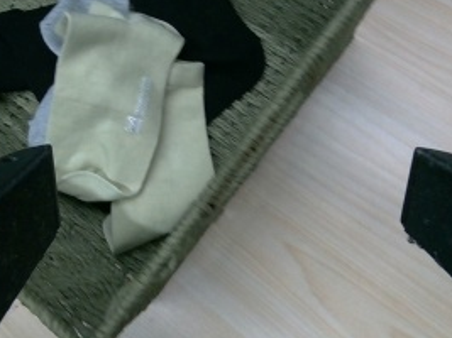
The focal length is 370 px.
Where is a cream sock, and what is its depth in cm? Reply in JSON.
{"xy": [119, 51], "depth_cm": 25.3}
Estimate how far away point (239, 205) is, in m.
0.270
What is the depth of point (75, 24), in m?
0.234
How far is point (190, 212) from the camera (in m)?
0.159
